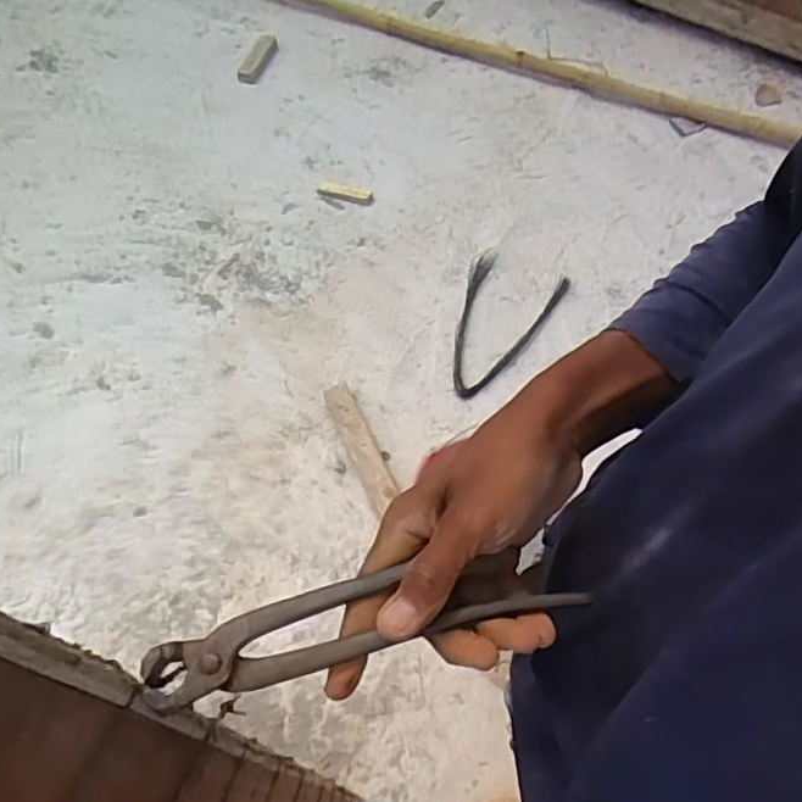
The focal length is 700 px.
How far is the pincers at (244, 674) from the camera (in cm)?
36.2
